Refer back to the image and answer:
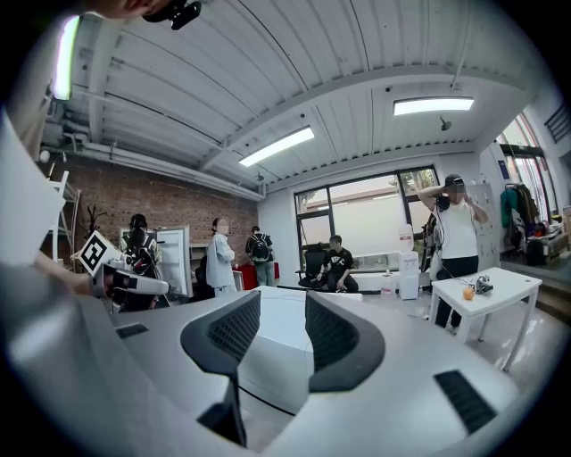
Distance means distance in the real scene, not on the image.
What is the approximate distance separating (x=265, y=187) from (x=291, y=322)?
381.0 centimetres

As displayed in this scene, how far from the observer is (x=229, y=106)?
4.251 ft

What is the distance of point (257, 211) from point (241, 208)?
2.137ft

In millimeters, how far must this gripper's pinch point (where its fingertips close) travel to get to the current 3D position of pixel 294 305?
355

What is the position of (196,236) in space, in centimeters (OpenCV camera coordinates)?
(-178.1, 20.0, 239.8)

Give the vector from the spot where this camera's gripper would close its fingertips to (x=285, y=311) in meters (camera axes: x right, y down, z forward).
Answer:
(0.003, 0.197, 0.252)

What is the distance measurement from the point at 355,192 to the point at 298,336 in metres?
3.443

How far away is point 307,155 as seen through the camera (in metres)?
2.596

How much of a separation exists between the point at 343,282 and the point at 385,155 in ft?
9.052

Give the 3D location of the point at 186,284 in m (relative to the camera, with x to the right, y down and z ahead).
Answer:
(-1.148, 0.664, 1.286)

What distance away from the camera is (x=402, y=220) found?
97.08 inches

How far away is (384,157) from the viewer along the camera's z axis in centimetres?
233.9

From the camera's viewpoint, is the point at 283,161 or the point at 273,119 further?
the point at 283,161

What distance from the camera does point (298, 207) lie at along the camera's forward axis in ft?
12.394

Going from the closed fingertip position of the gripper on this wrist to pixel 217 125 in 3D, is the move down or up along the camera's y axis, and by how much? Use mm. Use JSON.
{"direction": "up", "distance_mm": 1523}

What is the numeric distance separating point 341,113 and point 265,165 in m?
1.827

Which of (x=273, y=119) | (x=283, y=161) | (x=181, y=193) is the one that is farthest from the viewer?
(x=283, y=161)

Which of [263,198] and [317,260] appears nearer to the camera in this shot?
[317,260]

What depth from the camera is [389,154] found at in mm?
2284

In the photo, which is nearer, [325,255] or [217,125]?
[217,125]

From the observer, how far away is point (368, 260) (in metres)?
2.847

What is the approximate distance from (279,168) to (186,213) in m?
2.235

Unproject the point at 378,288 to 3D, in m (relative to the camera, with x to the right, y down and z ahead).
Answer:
(1.748, 1.170, 2.131)

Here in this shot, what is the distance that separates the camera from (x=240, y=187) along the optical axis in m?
3.004

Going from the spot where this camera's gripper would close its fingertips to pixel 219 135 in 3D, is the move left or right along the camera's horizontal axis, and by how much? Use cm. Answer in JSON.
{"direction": "left", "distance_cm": 103.8}

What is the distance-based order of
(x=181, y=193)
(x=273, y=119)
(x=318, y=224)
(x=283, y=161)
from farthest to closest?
(x=318, y=224) → (x=283, y=161) → (x=181, y=193) → (x=273, y=119)

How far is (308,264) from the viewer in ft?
9.250
